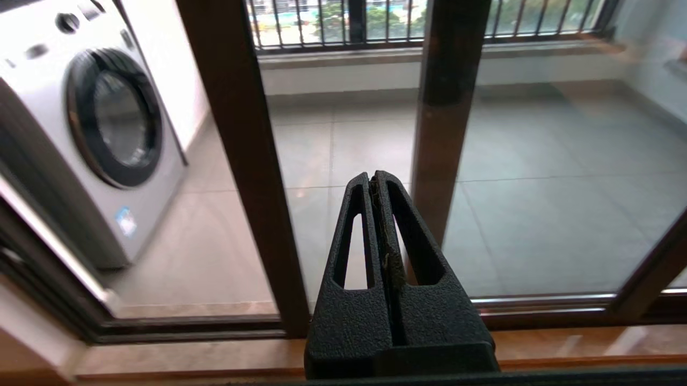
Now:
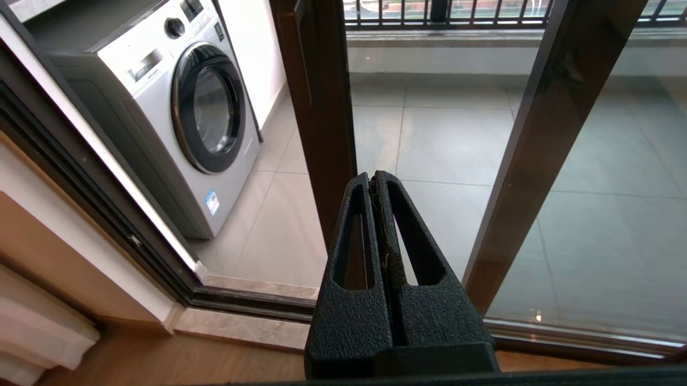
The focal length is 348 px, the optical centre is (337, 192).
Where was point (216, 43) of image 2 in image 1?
[124, 49]
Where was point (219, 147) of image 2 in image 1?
[132, 159]
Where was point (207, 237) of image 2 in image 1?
[121, 264]
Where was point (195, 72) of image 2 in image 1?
[95, 73]
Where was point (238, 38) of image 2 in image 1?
[151, 53]
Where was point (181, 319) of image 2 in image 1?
[84, 360]
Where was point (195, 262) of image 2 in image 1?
[104, 291]
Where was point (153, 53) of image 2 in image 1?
[40, 46]
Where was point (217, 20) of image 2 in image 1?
[124, 28]
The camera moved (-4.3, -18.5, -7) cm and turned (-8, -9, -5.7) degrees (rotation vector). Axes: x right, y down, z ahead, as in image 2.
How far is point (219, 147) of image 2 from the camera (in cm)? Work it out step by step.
In image 1: (132, 159)
Lens distortion: small
With the camera's turn undone = (132, 159) rotated by (8, 9, 5.7) degrees = (202, 97)
Shift in y = 97 - 147 = -50 px
Pixels from centre = 97 - 192 = -95 px
Depth = (focal length × move down - pixels from centre × move ahead) / shift = (348 × (-18.5) - (-95) × (-7)) / (-50) = (-6438 - 665) / (-50) = -7103 / (-50) = 142.1 cm
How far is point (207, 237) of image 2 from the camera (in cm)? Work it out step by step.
In image 1: (121, 264)
Lens distortion: small
With the camera's turn undone = (121, 264) rotated by (8, 9, 5.7) degrees = (190, 194)
Shift in y = 194 - 237 = -43 px
Pixels from centre = 194 - 192 = 2 px
Depth = (focal length × move down - pixels from centre × move ahead) / shift = (348 × (-18.5) - 2 × (-7)) / (-43) = (-6438 - (-14)) / (-43) = -6424 / (-43) = 149.4 cm
